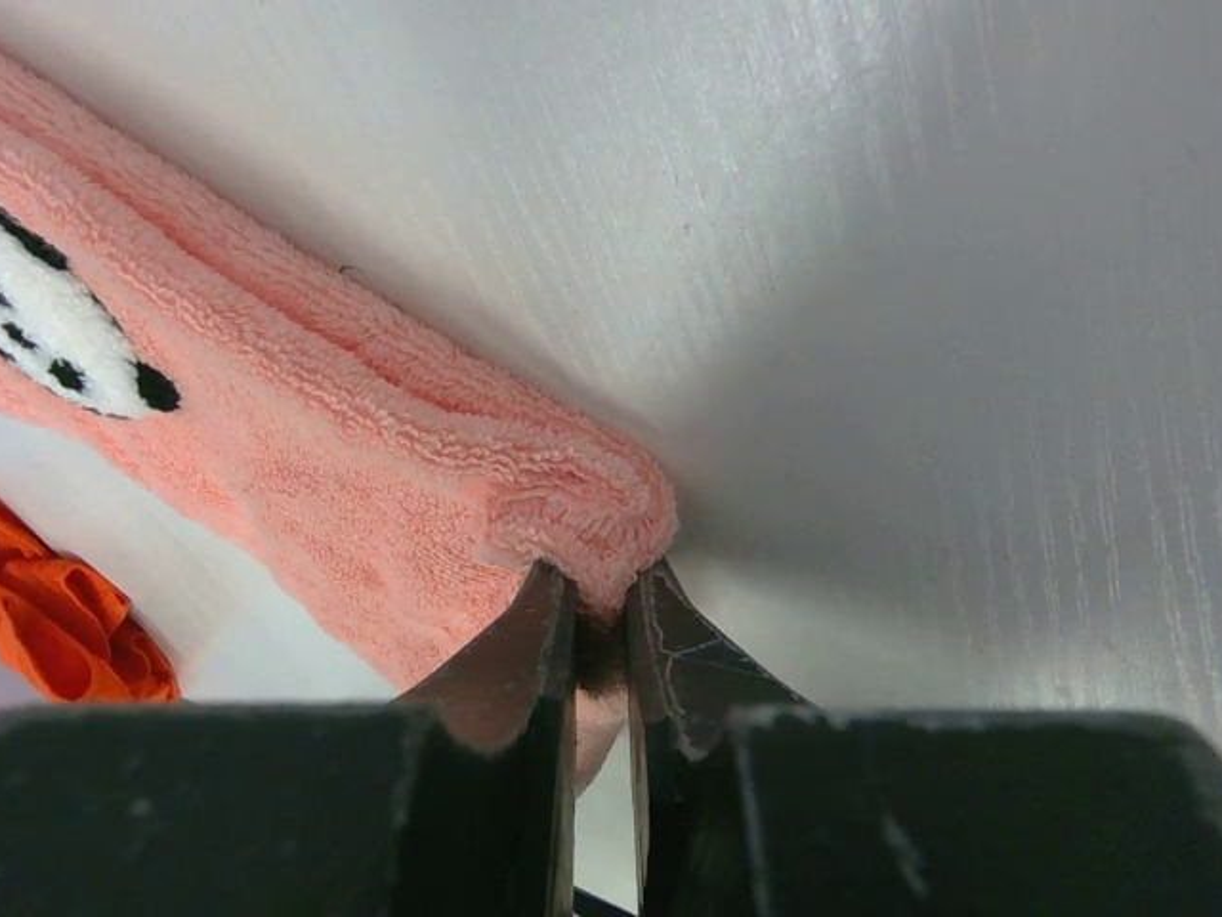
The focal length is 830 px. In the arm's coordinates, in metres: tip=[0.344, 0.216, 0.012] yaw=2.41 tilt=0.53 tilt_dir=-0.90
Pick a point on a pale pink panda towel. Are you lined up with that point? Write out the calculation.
Pale pink panda towel: at (113, 314)
Spot straight below the gripper: (625, 525)
Error right in the image: about -0.104 m
Error up in the image: about 0.023 m
Image right, in the arm's axes = (cos(yaw), sin(yaw)) = (cos(2.41), sin(2.41)) = (-0.744, 0.668)
Image up, in the arm's axes = (-sin(yaw), cos(yaw)) = (-0.668, -0.744)
Move = error right * image right + error up * image up = -0.104 * (-0.744, 0.668) + 0.023 * (-0.668, -0.744) = (0.062, -0.087) m
Goal = tip + move = (0.344, 0.216) + (0.062, -0.087) = (0.406, 0.129) m
Length of the move = sqrt(0.062^2 + (-0.087)^2) = 0.107 m
Lined up (within 0.02 m)? 0.107 >= 0.02, so no
